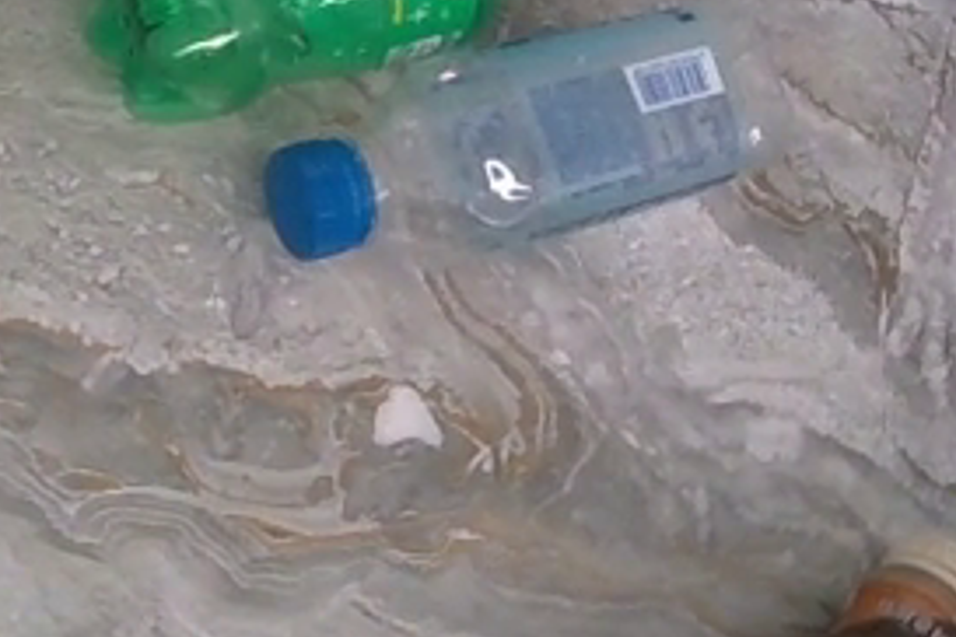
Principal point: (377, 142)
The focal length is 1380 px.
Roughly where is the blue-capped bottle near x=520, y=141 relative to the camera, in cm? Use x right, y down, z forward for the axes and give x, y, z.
(3.9, 0.0, 38.0)
